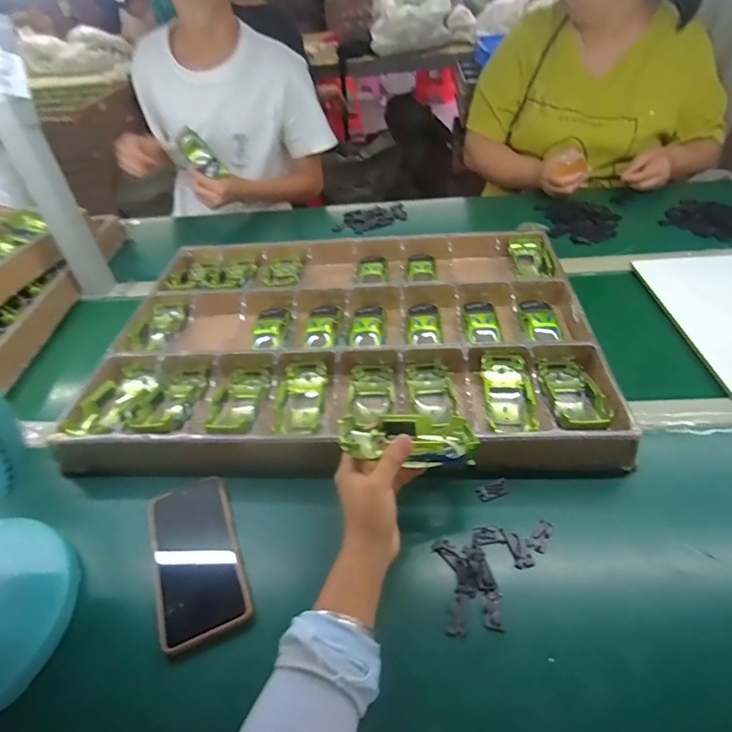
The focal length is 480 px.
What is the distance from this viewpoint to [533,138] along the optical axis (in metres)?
1.10

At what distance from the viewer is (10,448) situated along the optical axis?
372 mm

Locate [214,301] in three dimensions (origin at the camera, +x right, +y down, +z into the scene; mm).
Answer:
(-239, -101, 751)

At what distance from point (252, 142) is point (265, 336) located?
61.5cm

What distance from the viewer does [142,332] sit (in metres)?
0.72

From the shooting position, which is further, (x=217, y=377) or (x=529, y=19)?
(x=529, y=19)

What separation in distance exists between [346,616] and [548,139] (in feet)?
3.60

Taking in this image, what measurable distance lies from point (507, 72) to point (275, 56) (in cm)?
49.6

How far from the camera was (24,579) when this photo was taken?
440 mm

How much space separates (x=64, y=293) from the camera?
825mm

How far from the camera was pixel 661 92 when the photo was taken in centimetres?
97.9

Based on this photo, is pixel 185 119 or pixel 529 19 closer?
pixel 529 19

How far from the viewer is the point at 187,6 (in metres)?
0.90

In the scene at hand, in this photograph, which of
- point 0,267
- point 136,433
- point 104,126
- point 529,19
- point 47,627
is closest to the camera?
point 47,627

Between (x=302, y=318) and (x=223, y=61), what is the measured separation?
2.096ft

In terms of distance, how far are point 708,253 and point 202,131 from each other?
1.03 metres

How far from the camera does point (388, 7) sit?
75.31 inches

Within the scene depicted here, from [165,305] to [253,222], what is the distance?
1.670ft

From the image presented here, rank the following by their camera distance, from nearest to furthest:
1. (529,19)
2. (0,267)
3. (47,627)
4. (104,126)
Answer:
(47,627) → (0,267) → (529,19) → (104,126)

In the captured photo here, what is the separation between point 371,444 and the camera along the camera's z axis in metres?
0.47

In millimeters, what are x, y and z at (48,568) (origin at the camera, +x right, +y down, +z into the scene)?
(-301, 192, 454)

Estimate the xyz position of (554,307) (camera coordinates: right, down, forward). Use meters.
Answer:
(0.285, -0.088, 0.720)
